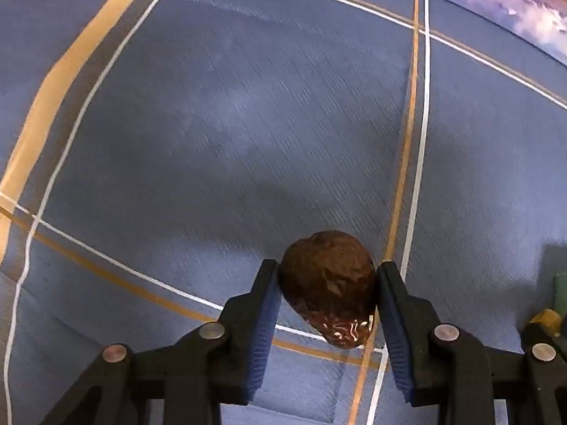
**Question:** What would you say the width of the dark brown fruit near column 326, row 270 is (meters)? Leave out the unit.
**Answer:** 0.041

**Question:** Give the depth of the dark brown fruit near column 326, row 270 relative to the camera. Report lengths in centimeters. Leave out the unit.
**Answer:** 10.9

